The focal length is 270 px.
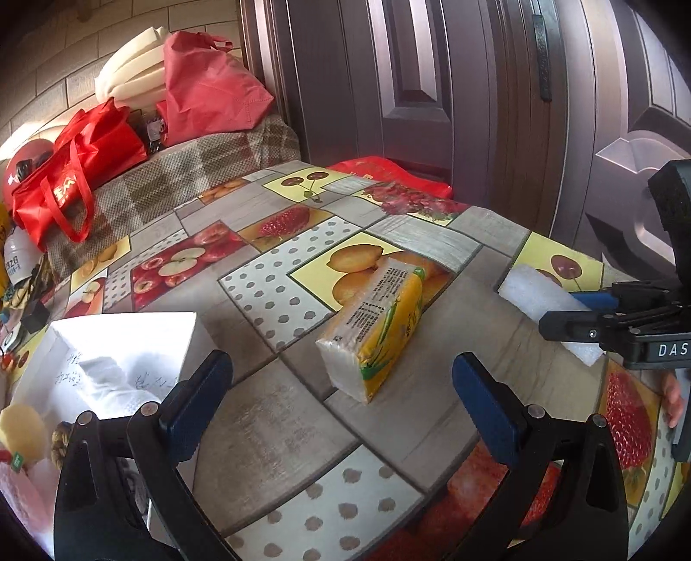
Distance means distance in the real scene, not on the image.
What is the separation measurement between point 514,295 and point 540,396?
70 mm

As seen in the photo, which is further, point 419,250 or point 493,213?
point 493,213

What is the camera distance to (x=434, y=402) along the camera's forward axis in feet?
0.454

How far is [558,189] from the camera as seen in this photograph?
0.281m

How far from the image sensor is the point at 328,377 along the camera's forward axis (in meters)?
0.163

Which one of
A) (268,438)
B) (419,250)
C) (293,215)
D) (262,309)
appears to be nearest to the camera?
(268,438)

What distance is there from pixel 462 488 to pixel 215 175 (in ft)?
2.237

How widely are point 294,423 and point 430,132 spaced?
65.3 cm

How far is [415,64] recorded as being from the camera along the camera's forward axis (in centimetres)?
45.8

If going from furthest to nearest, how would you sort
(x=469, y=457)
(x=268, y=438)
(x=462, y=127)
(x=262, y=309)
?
1. (x=462, y=127)
2. (x=262, y=309)
3. (x=268, y=438)
4. (x=469, y=457)

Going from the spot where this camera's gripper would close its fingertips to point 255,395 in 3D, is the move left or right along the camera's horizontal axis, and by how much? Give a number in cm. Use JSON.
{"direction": "left", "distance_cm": 5.6}

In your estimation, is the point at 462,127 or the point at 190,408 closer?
the point at 190,408

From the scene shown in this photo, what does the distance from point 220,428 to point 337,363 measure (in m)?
0.090

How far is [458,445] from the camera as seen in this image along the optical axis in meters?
0.115

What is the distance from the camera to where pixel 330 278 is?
239mm

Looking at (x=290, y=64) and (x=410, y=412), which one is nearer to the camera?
(x=410, y=412)

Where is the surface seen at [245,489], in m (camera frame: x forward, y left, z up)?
(0.106, 0.053, -0.113)

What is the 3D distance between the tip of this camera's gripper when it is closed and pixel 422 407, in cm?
6.0

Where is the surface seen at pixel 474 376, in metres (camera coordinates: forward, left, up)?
(0.087, -0.050, -0.035)

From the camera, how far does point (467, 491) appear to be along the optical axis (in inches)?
3.63

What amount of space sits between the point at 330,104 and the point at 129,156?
0.556 metres

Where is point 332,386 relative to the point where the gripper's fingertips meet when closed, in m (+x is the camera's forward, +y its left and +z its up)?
(0.026, 0.006, -0.030)

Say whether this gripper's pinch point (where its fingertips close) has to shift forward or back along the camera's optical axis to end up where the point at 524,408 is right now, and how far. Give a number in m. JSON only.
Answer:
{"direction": "back", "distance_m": 0.067}

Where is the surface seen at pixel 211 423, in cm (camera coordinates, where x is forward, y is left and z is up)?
(13.9, 8.3, -9.0)

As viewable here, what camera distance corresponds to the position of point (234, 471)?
11.4 cm

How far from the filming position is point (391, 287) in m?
0.144

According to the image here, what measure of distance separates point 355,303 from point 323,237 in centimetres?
16.6
